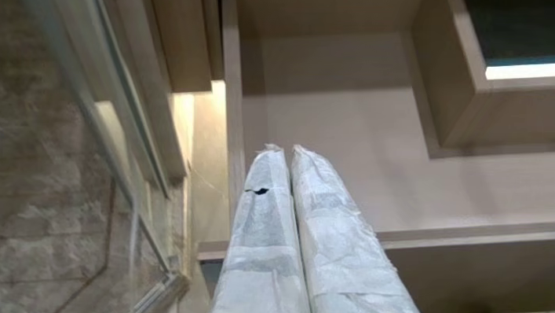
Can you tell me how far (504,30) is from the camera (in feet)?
2.56

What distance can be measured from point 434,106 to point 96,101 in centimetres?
40.8

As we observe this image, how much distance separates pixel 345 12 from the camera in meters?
0.66

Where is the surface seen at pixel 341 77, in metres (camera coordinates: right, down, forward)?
(0.079, -0.101, 0.670)

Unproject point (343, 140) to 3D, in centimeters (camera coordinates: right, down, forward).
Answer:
(7.7, -1.8, 62.5)

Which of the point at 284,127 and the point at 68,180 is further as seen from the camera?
the point at 68,180

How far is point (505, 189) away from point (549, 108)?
0.10m

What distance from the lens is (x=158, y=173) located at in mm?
711

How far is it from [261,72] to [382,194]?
0.22 m

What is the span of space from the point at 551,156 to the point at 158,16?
0.50 m

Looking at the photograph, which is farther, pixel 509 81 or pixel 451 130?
pixel 451 130

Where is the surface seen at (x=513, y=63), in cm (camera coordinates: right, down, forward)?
(32.9, -12.9, 74.1)

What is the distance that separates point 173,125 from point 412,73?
0.32 m

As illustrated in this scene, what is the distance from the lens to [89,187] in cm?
77.2

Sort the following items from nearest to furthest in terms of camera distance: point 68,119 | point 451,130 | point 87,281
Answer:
point 451,130, point 87,281, point 68,119

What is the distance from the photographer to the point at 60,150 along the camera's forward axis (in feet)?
2.62

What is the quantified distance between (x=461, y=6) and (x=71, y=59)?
1.339ft

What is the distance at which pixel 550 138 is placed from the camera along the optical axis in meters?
0.64

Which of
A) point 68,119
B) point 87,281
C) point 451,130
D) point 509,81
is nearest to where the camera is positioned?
point 509,81

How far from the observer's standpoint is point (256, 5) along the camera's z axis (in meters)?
0.63

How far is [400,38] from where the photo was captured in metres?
0.70

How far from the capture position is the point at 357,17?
67.0cm

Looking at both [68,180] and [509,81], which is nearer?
[509,81]
